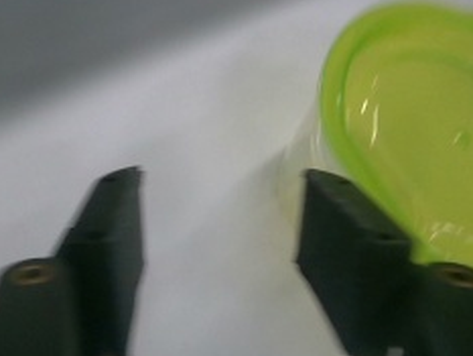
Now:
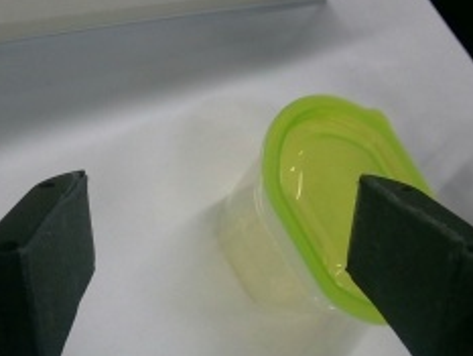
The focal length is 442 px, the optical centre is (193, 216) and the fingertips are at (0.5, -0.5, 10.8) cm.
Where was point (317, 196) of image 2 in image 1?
[398, 138]
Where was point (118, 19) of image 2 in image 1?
out of view
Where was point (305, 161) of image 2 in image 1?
[381, 93]
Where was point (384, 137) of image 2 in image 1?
out of view
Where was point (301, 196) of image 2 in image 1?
[377, 139]
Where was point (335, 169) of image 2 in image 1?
[424, 100]
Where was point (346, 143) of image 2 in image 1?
[437, 62]
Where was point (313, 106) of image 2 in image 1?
[389, 16]
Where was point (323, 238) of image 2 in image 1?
[409, 190]
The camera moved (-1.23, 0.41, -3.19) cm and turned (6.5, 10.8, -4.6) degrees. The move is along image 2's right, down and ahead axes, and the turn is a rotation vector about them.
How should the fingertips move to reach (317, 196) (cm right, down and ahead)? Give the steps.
Same point in image 1: (398, 138)
Lens distortion: small, but the parallax is too slight for a reliable depth
Estimated depth ~ 18.7 cm
Right of the camera = (x - centre x) * depth / focal length = (317 - 193) * 18.7 / 442 = 5.2 cm
Down from the camera = (y - centre y) * depth / focal length = (196 - 216) * 18.7 / 442 = -0.8 cm
Offset = (right, down, depth) - fingertips = (5.2, -0.8, 18.7) - (0.5, -0.5, 10.8) = (4.7, -0.3, 7.9) cm
Between the fingers? no
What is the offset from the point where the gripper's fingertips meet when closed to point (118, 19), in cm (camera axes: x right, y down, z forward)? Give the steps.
Same point in image 1: out of view, so can't triangulate
Estimated depth ~ 23.4 cm
Right of the camera = (x - centre x) * depth / focal length = (118 - 193) * 23.4 / 442 = -4.0 cm
Down from the camera = (y - centre y) * depth / focal length = (19 - 216) * 23.4 / 442 = -10.4 cm
Offset = (right, down, depth) - fingertips = (-4.0, -10.4, 23.4) - (0.5, -0.5, 10.8) = (-4.5, -9.9, 12.6) cm
Between the fingers? no
